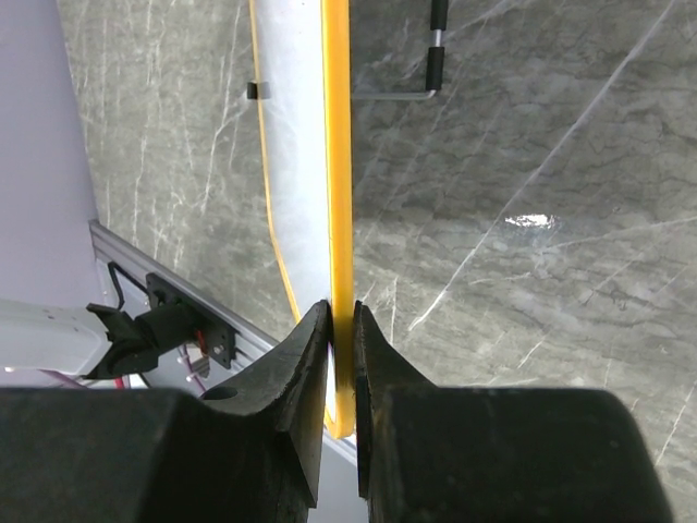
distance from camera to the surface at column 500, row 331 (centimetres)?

approximately 31.4 centimetres

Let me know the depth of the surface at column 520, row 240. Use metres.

approximately 0.283 metres

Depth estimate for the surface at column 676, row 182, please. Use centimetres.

approximately 22.2 centimetres

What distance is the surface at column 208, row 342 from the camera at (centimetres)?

approximately 58.6 centimetres

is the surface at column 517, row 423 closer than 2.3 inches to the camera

yes

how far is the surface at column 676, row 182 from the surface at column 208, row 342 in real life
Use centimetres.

approximately 54.3 centimetres

